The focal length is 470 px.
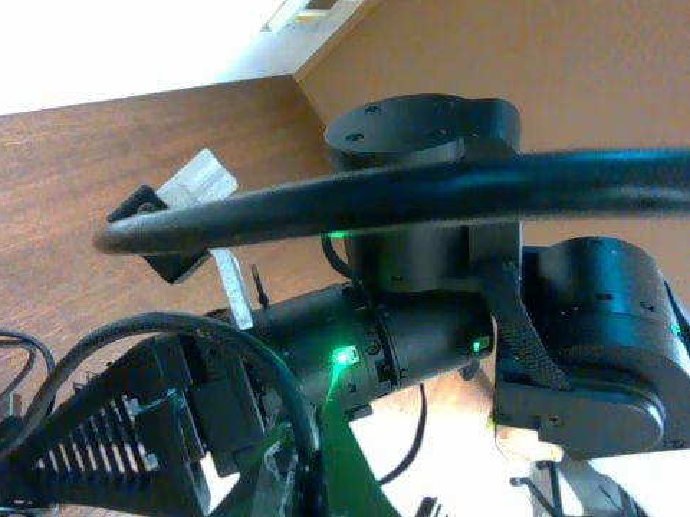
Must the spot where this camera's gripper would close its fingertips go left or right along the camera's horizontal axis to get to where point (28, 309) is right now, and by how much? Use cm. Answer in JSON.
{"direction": "left", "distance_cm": 30.4}

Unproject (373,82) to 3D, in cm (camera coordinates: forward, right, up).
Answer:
(90.0, 5.3, 33.8)

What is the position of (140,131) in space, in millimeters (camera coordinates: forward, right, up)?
(624, -281, 175)

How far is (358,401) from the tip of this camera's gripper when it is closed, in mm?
113

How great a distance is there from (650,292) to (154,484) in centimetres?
20.3

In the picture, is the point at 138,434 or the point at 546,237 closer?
the point at 138,434

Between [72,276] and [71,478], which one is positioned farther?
[72,276]

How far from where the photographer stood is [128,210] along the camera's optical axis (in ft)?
0.632

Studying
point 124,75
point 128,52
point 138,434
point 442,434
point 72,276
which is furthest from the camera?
point 442,434

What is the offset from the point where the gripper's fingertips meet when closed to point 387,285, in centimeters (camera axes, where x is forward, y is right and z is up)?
(9.3, 2.3, 2.3)

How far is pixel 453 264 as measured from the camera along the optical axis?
179mm

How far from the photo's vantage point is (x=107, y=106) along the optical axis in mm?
602

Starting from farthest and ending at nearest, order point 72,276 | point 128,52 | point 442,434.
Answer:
1. point 442,434
2. point 128,52
3. point 72,276

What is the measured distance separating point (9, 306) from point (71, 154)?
203mm

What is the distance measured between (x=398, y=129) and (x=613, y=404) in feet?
0.394

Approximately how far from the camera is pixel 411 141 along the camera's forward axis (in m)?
0.154

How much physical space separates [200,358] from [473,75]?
788mm

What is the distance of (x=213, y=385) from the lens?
16.3 cm

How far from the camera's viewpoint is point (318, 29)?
2.728 feet

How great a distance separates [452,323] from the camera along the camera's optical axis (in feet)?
0.665

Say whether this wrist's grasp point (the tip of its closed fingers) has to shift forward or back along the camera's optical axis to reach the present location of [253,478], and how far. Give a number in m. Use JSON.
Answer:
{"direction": "back", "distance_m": 0.032}

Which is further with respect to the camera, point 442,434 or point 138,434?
point 442,434

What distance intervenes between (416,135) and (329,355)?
9.4 centimetres

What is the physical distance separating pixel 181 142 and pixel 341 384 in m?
0.573

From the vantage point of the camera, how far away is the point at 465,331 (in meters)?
0.204

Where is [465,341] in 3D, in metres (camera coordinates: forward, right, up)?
(0.206, 0.052, -0.036)

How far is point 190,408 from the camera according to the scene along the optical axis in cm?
16.4
